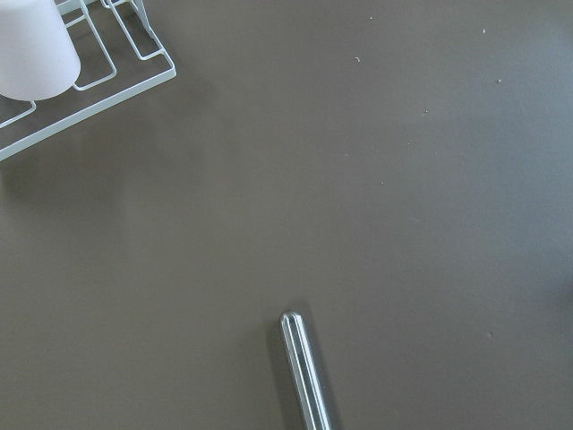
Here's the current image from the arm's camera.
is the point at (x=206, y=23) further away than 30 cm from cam Yes.
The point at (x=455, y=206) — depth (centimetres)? It's roughly 45.4 cm from the lens.
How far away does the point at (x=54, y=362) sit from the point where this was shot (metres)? 0.367 m or so.
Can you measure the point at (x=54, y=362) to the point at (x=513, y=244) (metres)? I get 0.469 m.
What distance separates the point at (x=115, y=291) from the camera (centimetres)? I'd say 38.9 cm.
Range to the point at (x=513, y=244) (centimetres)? Around 45.1 cm.
